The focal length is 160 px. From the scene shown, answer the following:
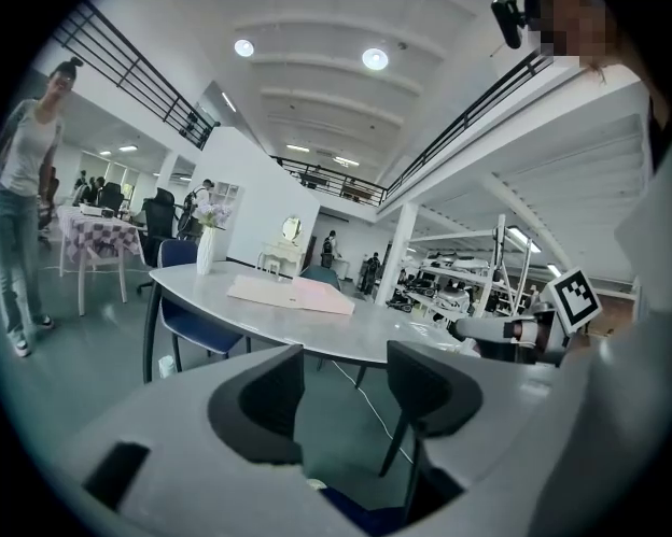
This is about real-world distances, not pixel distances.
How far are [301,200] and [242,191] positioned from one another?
1.540 meters

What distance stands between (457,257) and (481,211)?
5.899 feet

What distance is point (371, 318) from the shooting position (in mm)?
769

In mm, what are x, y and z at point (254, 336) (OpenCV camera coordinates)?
(-221, 184, 399)

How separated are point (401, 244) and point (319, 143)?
7222 mm

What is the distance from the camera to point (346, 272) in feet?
19.815

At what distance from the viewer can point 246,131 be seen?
16.034 feet

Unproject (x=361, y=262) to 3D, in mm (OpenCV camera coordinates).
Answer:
(951, -244, 6046)

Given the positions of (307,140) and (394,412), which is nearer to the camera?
(394,412)

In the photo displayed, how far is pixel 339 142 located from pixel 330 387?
856.9 cm

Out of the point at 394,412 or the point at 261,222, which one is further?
the point at 261,222

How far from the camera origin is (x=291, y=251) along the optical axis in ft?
11.371

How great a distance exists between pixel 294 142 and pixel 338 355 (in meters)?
9.642

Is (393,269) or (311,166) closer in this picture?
(393,269)

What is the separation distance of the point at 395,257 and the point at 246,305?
2.854 m

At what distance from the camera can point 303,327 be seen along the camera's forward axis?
0.491m

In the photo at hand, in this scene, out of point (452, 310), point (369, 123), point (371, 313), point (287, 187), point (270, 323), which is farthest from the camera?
point (369, 123)

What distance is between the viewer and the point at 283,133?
20.914 ft

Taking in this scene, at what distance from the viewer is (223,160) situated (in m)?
3.409

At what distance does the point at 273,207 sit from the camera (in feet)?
12.157

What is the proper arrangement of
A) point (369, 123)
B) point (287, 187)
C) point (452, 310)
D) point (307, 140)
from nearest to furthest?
point (452, 310)
point (287, 187)
point (369, 123)
point (307, 140)

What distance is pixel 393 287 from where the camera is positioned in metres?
3.010

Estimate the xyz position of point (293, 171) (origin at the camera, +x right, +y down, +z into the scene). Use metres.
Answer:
(-1.521, -3.418, 5.152)
